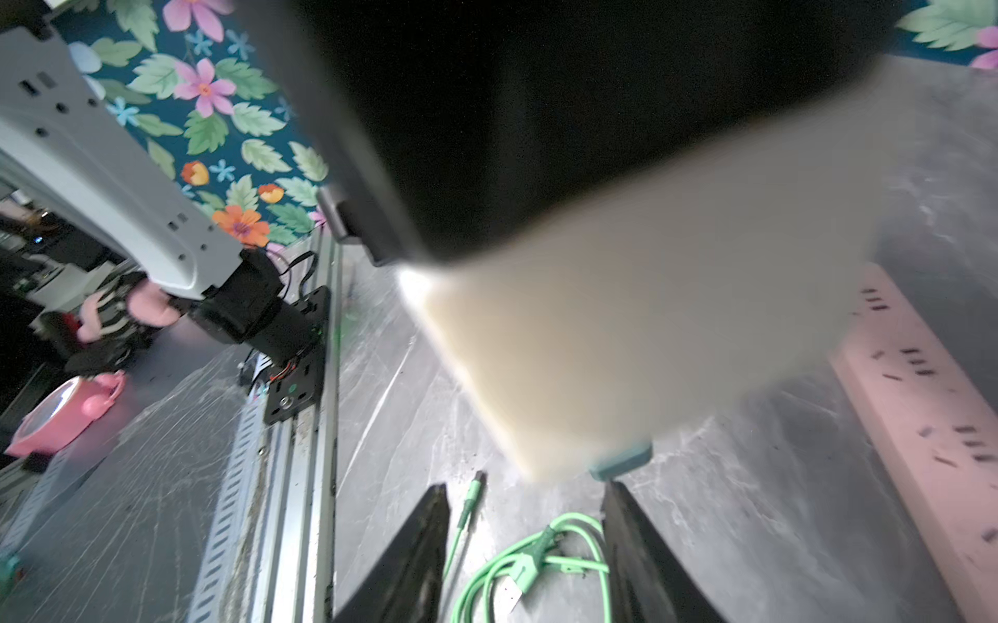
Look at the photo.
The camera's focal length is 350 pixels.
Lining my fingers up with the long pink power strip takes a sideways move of twenty-two centimetres right.
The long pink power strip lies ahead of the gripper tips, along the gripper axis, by eight centimetres.
